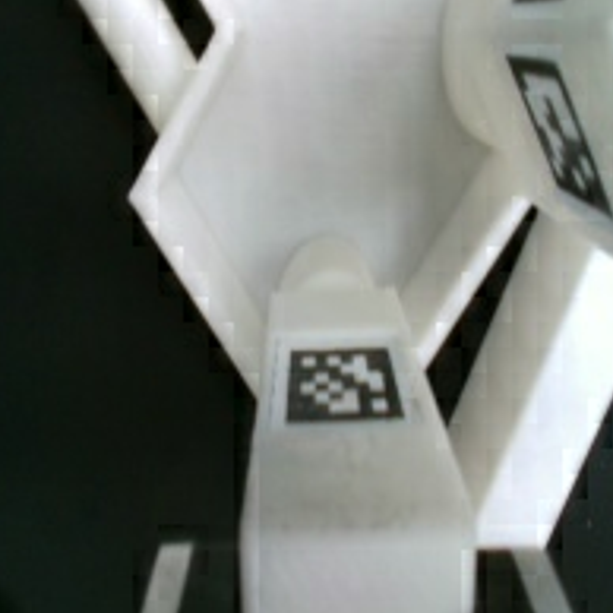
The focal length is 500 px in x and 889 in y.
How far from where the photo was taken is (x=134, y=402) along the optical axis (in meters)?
0.161

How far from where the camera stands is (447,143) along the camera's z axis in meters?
0.151

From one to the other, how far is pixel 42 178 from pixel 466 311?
5.19 inches

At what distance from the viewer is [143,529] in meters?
0.169

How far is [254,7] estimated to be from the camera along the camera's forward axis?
14.3 cm

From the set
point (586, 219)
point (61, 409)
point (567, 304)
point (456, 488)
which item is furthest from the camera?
point (61, 409)

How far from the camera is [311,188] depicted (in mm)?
152

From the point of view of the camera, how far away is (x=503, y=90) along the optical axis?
4.47 inches

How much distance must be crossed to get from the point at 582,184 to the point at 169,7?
0.356 feet

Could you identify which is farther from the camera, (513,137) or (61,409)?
(61,409)

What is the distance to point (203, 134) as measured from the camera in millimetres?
148

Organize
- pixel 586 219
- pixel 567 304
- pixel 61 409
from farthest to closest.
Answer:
1. pixel 61 409
2. pixel 567 304
3. pixel 586 219

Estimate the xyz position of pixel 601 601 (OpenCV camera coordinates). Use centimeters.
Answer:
(10.8, 6.1, 18.1)

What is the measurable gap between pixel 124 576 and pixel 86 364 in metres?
0.044

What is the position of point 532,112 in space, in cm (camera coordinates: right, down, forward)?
(4.7, -2.3, 10.5)

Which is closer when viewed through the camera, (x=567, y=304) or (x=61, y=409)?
(x=567, y=304)

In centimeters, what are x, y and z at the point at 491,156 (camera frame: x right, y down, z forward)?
(5.6, -2.5, 15.0)

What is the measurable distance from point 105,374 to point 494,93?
4.82 inches

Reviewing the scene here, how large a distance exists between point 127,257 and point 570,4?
0.123m

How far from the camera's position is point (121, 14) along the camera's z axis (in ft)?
0.413

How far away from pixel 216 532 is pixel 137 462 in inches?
1.15

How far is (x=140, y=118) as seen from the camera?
147mm

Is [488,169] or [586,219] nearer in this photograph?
[586,219]
